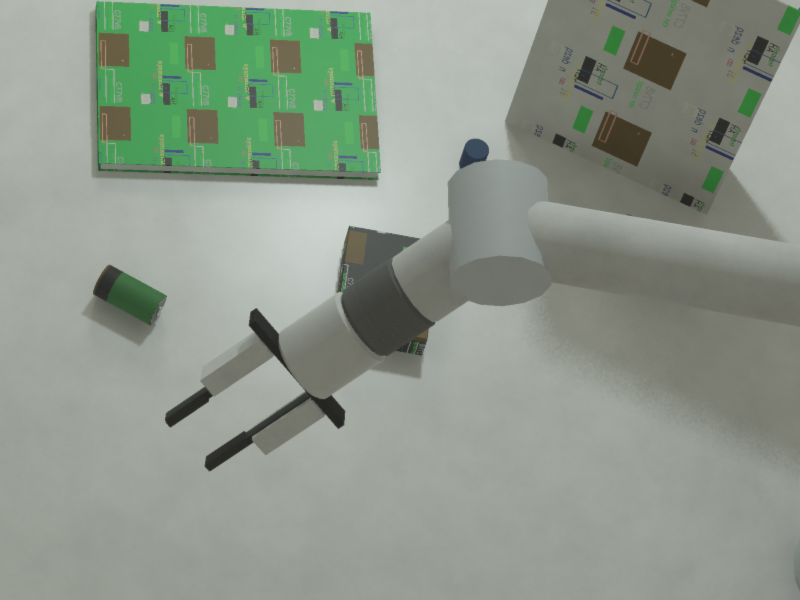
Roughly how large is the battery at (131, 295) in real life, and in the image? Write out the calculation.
Physical size ≈ 5.2 cm
Endpoints: (99, 278), (160, 311)
Size in pixels = sqrt((160 - 99)^2 + (311 - 278)^2) = 69 px
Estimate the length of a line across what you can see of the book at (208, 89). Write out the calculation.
Physical size ≈ 22.1 cm
Endpoints: (97, 86), (375, 95)
Size in pixels = sqrt((375 - 97)^2 + (95 - 86)^2) = 278 px
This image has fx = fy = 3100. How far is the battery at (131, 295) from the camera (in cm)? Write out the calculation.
Depth = focal length * physical size / size in pixels = 3100 * 5.2 / 69 = 233.6 cm
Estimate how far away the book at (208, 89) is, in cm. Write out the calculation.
Depth = focal length * physical size / size in pixels = 3100 * 22.1 / 278 = 246.4 cm
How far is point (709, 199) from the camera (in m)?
2.462
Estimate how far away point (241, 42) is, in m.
2.474
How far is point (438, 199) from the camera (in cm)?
244.7
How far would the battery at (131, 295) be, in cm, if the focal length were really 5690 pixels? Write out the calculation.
Depth = focal length * physical size / size in pixels = 5690 * 5.2 / 69 = 428.8 cm
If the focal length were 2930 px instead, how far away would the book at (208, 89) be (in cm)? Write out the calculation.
Depth = focal length * physical size / size in pixels = 2930 * 22.1 / 278 = 232.9 cm
